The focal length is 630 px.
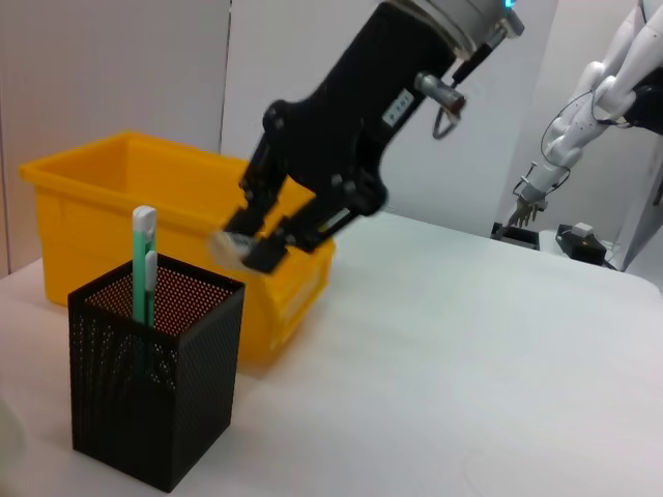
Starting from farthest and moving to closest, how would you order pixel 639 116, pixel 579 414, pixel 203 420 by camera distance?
pixel 639 116, pixel 579 414, pixel 203 420

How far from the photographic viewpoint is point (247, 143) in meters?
0.896

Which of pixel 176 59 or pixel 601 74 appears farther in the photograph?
pixel 601 74

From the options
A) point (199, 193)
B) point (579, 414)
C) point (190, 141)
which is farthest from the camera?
point (190, 141)

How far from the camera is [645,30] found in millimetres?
1652

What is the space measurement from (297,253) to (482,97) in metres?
0.368

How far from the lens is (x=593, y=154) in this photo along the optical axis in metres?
2.353

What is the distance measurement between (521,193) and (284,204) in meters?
1.575

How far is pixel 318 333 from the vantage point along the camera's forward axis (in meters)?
0.547

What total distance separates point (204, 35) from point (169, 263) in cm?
46.8

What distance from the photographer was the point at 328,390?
18.77 inches

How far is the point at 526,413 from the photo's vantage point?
489 mm

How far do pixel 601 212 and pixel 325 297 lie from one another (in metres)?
2.103

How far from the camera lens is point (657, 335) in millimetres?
635

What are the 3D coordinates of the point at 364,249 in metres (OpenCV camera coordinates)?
(0.045, -0.003, 0.721)

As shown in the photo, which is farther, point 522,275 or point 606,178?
point 606,178

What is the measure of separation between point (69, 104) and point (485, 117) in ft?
1.595

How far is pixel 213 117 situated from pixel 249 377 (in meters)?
0.481

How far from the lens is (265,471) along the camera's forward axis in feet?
1.298

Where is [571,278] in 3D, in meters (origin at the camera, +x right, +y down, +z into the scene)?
(0.284, 0.031, 0.732)

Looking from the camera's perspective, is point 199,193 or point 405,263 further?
point 405,263

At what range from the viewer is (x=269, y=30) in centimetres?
82.6

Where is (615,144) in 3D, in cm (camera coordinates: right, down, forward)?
(106.0, -39.0, 232.0)
